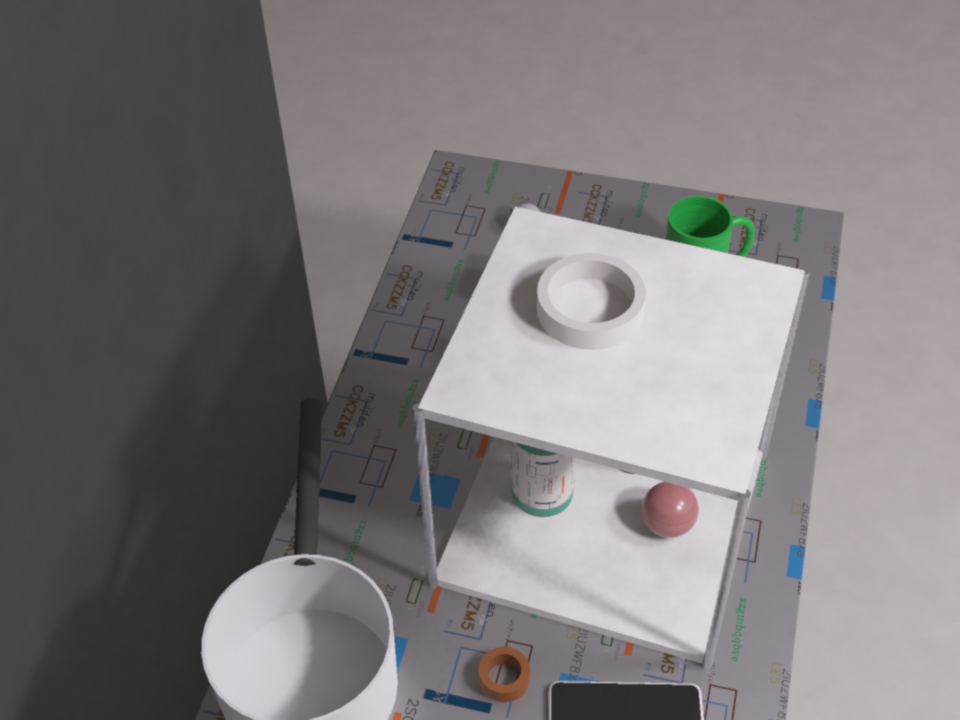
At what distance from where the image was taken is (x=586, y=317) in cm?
118.6

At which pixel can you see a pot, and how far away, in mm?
(302, 625), 1303 mm

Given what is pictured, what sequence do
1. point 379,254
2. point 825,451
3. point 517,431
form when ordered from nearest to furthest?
point 517,431 → point 825,451 → point 379,254

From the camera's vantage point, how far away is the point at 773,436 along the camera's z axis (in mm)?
1447

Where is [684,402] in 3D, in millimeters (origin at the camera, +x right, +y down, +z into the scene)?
(171, 35, 1121)

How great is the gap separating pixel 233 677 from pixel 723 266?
598 mm

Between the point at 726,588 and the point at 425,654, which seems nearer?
the point at 726,588

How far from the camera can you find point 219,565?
1.890 metres

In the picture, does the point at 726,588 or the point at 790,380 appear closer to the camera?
the point at 726,588

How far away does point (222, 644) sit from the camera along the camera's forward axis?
1.245 metres

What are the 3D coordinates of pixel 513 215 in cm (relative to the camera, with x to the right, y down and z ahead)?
(3.2, -13.7, 127.4)

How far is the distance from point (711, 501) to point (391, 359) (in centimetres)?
39.9

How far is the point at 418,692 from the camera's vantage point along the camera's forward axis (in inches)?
49.54

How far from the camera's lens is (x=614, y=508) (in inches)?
54.15

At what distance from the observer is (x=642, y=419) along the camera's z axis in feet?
3.641

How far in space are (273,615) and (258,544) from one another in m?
0.756

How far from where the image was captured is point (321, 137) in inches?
116.77

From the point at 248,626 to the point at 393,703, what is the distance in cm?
15.9
